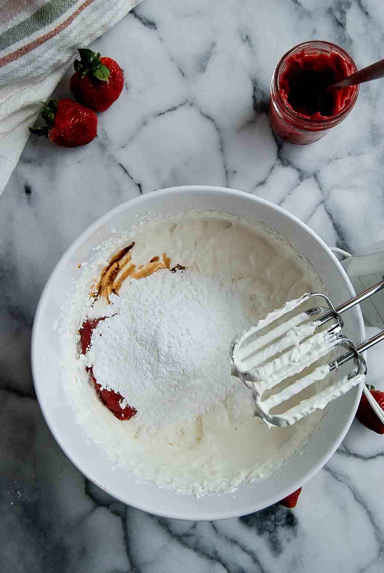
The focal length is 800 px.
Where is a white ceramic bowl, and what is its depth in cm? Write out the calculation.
Pixel: (100, 459)
Endpoints: (185, 518), (190, 186)
Size in the image = sqrt((190 - 185)^2 + (518 - 186)^2) = 332 px
True size ≈ 24.9 cm
Distance from the camera = focal length * true size / size in the image = 800 * 24.9 / 332 = 60.0 cm
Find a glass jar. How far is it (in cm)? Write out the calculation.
Pixel: (298, 120)
Endpoints: (290, 142), (326, 42)
Size in the image = sqrt((326 - 290)^2 + (142 - 42)^2) = 106 px
True size ≈ 8.3 cm
Distance from the camera = focal length * true size / size in the image = 800 * 8.3 / 106 = 62.6 cm
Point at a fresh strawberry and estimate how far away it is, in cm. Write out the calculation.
Pixel: (68, 123)
Endpoints: (30, 127), (97, 127)
Size in the image = 97 - 30 = 67 px
True size ≈ 5.4 cm
Distance from the camera = focal length * true size / size in the image = 800 * 5.4 / 67 = 64.5 cm
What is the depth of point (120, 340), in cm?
63.8
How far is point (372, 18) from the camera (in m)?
0.68
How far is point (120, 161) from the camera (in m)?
0.66
